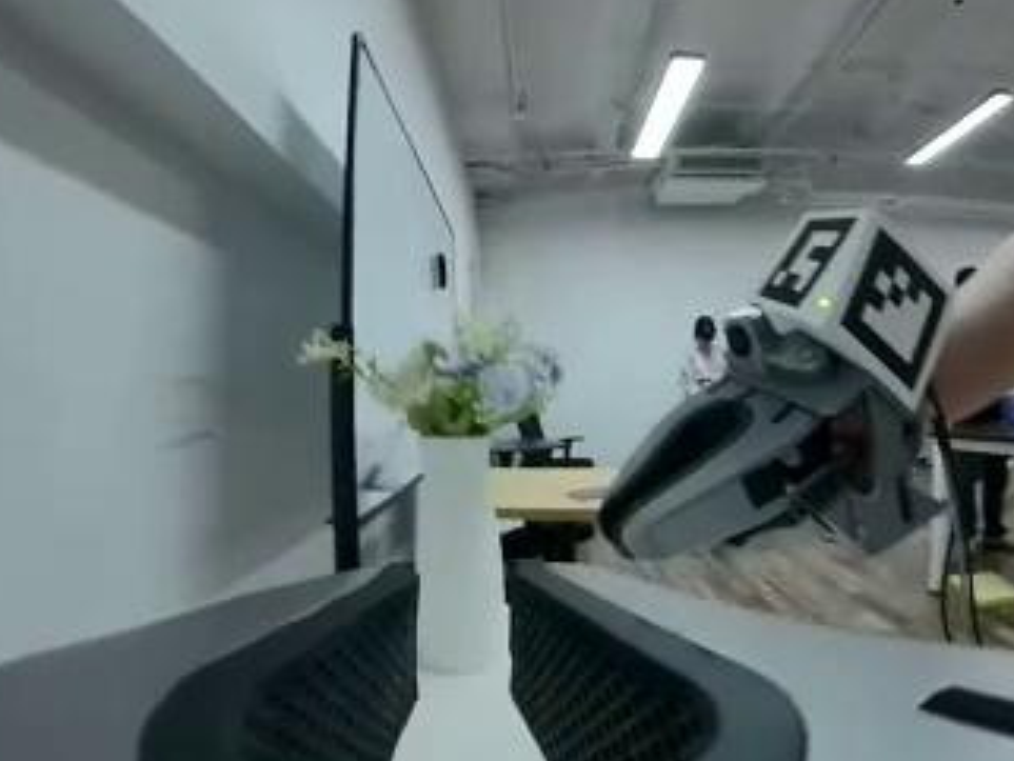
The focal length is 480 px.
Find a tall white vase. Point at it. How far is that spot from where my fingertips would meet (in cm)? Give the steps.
Where the fingertips would meet: pixel (491, 546), depth: about 11.0 cm
Tall white vase: pixel (462, 604), depth: about 42.3 cm
Ahead = object depth - fingertip depth = 42.3 - 11.0 = 31.3 cm
Right of the fingertips: about -0.4 cm
Down from the fingertips: about 21.5 cm
Total distance = sqrt(ahead^2 + right^2 + down^2) = sqrt(31.3^2 + (-0.4)^2 + 21.5^2) = 38.0 cm
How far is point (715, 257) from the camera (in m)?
4.534
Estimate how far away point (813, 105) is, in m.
3.240
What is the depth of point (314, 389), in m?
1.292
